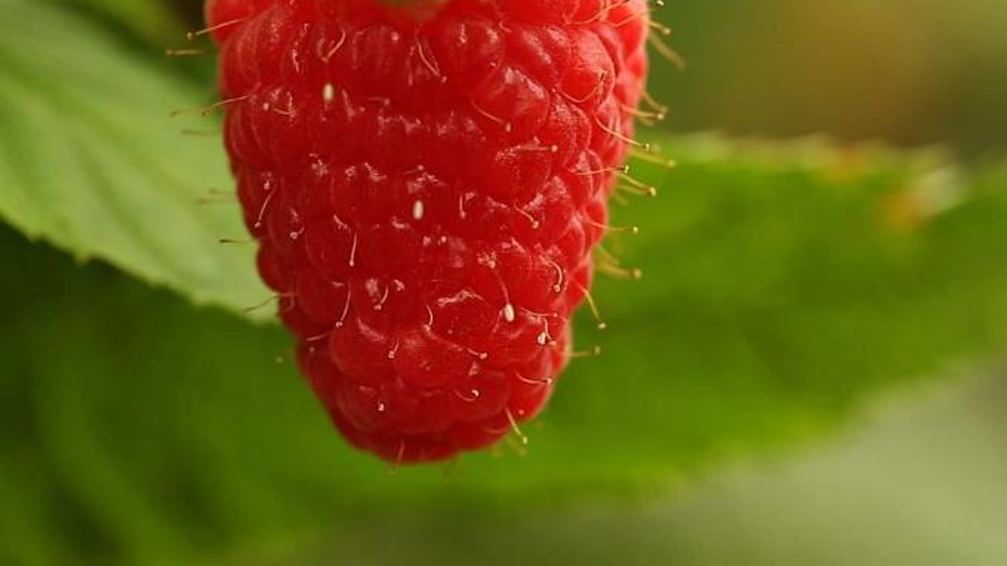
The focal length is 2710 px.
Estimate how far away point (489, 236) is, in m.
0.129
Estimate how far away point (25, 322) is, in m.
0.166
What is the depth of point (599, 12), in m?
0.130
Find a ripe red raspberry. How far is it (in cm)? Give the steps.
Pixel: (430, 177)
Edge pixels: (416, 461), (439, 3)
Apparent size = sqrt((439 - 416)**2 + (461 - 3)**2) = 459 px
Real size ~ 2.1 cm
Distance = focal length * real size / apparent size = 2710 * 2.1 / 459 = 12.4 cm
